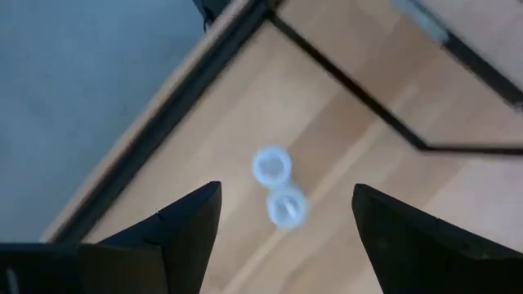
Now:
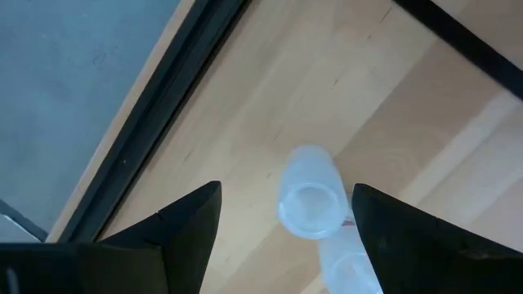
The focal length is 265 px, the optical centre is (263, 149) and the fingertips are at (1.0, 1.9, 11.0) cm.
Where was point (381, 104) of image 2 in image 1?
[309, 123]
